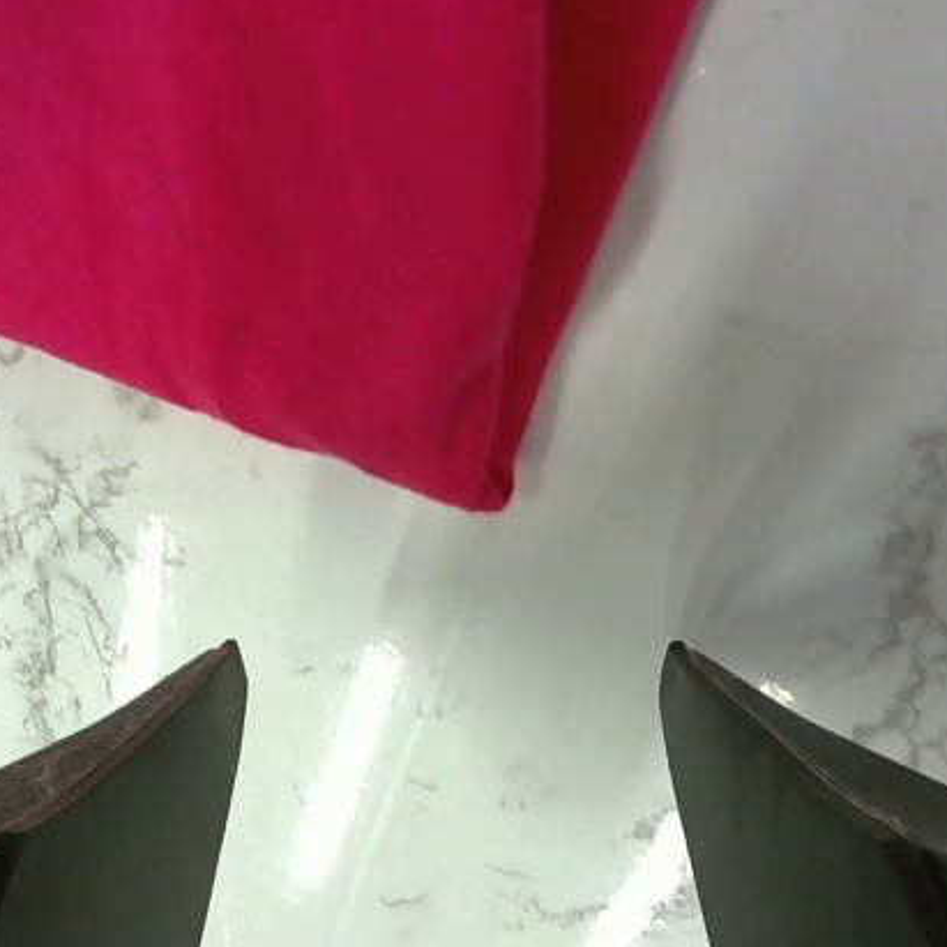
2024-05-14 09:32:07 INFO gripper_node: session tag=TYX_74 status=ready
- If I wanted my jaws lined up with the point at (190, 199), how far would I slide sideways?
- Left 0.04m.
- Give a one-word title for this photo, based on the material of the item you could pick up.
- Fabric
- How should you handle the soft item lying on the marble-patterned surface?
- Pinch it gently by its corner and lift slowly so it doesn't slip or bunch up.
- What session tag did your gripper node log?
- The logged session tag is TYX_74.
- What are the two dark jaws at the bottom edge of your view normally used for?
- Gripping and picking things up
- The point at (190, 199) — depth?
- 0.13m.
